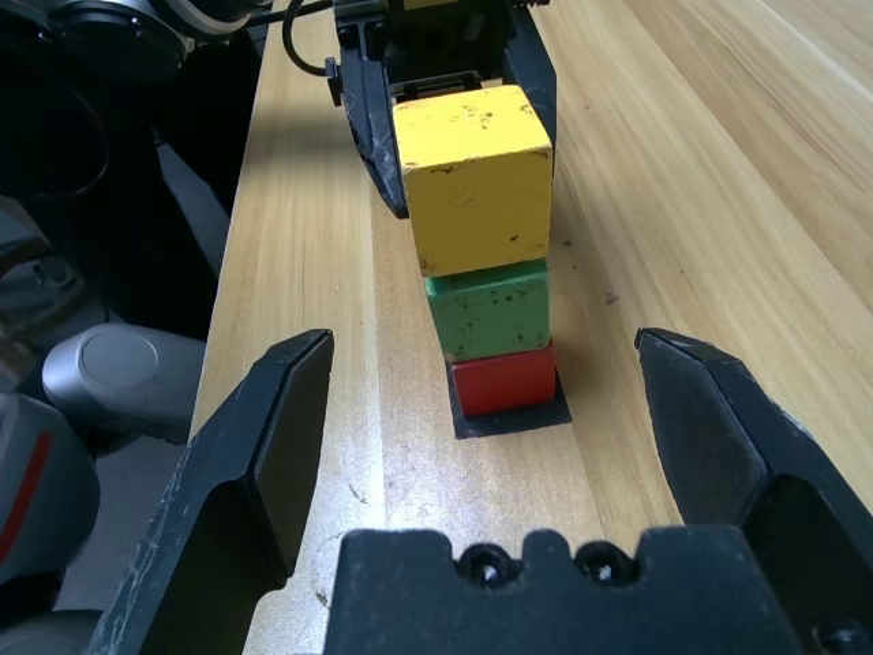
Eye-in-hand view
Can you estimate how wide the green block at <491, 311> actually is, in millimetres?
about 39mm

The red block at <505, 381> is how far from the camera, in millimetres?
about 212mm

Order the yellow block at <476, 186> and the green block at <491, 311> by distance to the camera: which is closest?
the yellow block

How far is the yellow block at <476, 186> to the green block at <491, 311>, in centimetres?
about 4.9cm

